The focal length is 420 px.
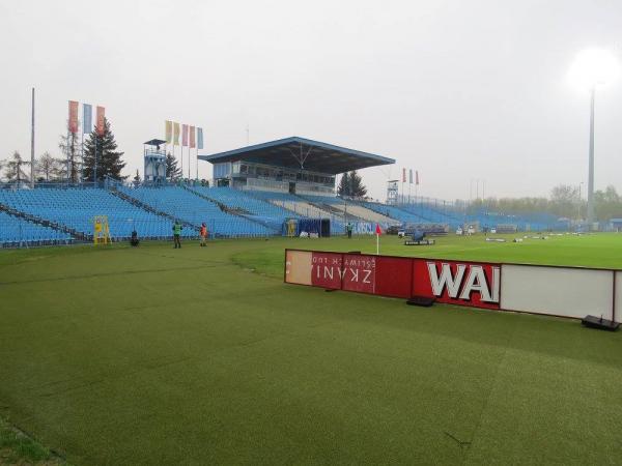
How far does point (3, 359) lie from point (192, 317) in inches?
120

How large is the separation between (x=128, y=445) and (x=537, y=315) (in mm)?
8105

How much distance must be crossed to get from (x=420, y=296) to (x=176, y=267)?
975 cm

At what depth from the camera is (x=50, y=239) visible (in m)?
25.3

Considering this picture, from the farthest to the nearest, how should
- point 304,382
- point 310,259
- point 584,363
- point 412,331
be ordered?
point 310,259 > point 412,331 > point 584,363 > point 304,382

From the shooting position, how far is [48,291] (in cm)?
1052

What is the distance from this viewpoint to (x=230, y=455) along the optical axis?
325 cm

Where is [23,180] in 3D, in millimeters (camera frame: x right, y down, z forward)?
(-38247, -6960, 55312)

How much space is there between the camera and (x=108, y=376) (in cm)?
486

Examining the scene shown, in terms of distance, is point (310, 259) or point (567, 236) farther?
point (567, 236)

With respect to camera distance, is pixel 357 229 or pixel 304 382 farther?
pixel 357 229

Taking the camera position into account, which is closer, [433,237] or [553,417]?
[553,417]

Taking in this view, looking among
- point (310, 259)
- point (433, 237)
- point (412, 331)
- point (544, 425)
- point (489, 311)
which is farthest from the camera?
point (433, 237)

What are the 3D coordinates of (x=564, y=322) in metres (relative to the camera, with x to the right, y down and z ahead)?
(4.91, 1.74, 8.05)

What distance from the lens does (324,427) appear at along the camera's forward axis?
3.72 meters

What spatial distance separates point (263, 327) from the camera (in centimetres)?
722

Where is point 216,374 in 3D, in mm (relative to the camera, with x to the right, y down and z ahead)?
(-1140, 1701, 5000)

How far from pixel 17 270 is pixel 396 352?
1426 cm

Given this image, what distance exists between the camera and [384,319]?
8.05 m

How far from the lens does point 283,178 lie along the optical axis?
60844mm

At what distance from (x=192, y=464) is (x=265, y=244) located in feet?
87.7

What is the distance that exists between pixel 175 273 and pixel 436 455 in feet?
40.0

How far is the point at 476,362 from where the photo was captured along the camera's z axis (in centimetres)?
559
